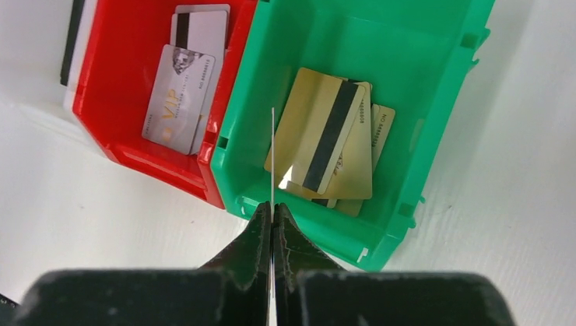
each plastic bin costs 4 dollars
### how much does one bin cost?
one bin costs 4 dollars.

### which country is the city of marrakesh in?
morocco

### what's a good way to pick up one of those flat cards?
pinch it gently by the edges

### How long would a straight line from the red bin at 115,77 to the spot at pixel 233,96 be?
My estimate is 11.6 centimetres.

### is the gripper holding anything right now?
it doesn't look like it's gripping any of the cards.

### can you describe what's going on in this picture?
a dark gripper is reaching in over some colored bins on a pale surface. the green bin has gold-colored cards in it, and the red one next to it has silver-colored cards. there's also something white at the upper left edge.

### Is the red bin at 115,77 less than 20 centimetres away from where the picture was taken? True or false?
False.

